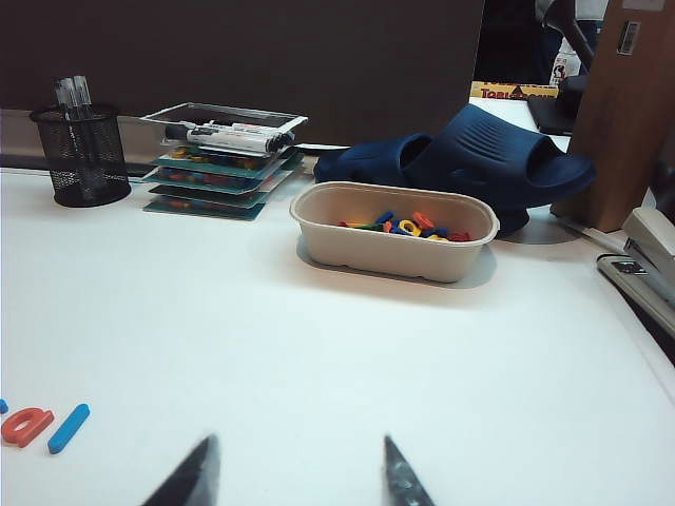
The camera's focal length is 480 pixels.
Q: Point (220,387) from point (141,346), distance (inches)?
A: Point (220,387) and point (141,346) sit about 3.0 inches from each other.
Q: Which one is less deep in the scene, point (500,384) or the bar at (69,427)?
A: Measured from the camera, the closer of point (500,384) and the bar at (69,427) is the bar at (69,427).
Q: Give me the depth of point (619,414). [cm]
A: In this image, the depth of point (619,414) is roughly 30.2 centimetres.
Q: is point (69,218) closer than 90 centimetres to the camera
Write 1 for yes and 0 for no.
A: 1
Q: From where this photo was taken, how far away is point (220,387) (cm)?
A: Along the camera's viewing axis, point (220,387) is 31.3 centimetres out.
